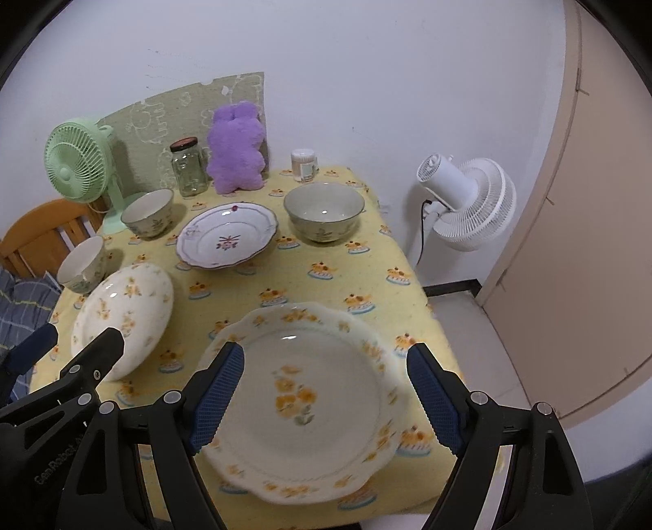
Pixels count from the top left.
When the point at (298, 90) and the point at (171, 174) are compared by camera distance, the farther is the point at (171, 174).
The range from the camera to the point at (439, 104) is 21.0in.
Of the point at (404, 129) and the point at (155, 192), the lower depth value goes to the point at (155, 192).
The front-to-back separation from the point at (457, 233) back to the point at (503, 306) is 17.9in.
